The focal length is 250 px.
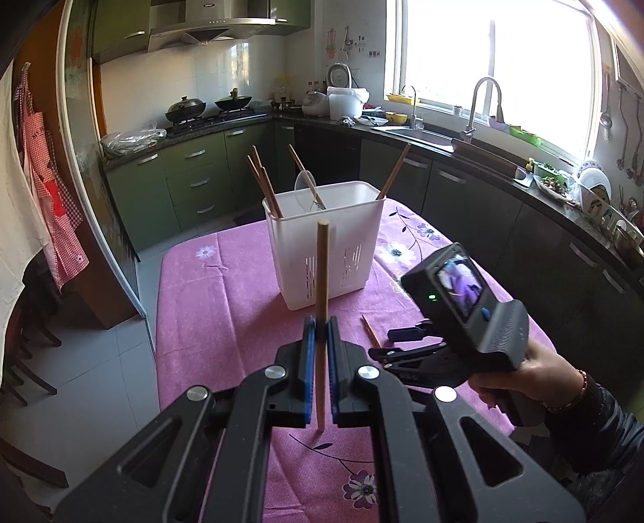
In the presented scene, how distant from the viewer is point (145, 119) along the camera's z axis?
1.337 meters

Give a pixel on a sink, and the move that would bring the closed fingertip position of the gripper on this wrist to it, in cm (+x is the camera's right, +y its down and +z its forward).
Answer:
(423,135), offset (59.6, -77.2, 106.4)

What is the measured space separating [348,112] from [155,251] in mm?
1649

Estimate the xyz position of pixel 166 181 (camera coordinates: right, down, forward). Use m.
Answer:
(-1.032, -0.553, 1.370)

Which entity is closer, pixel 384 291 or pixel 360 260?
pixel 360 260

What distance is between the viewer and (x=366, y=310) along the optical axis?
35.5 centimetres

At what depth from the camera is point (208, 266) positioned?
0.425m

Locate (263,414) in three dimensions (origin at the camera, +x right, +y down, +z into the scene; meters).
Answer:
(-0.016, 0.043, 0.060)

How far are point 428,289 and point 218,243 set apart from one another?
428 millimetres

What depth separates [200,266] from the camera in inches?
16.83

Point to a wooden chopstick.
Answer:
(321, 282)

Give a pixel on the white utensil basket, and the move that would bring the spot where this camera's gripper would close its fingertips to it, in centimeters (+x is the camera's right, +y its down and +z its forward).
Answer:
(352, 228), offset (4.0, -7.7, 16.2)

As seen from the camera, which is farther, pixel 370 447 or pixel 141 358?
pixel 141 358

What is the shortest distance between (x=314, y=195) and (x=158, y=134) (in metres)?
1.652

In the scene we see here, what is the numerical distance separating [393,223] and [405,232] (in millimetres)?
38

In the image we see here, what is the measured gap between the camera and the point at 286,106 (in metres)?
1.757

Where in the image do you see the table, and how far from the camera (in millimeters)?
(201, 322), 332 millimeters

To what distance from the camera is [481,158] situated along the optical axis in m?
0.737

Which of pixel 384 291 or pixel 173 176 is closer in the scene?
pixel 384 291

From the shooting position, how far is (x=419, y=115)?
4.183 ft

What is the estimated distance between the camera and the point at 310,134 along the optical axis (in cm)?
137.7
